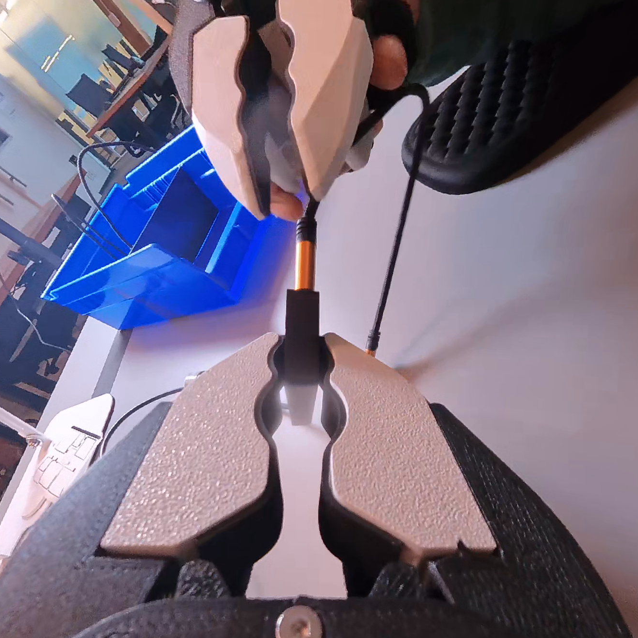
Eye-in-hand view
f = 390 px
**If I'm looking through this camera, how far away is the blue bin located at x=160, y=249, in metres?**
0.332

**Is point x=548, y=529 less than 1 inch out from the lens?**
nope

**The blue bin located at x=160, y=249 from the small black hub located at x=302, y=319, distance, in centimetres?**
25.5

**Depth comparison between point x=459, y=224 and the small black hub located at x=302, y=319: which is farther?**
point x=459, y=224

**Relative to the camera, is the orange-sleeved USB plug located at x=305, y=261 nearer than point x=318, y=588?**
yep

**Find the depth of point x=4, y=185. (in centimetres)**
468.7

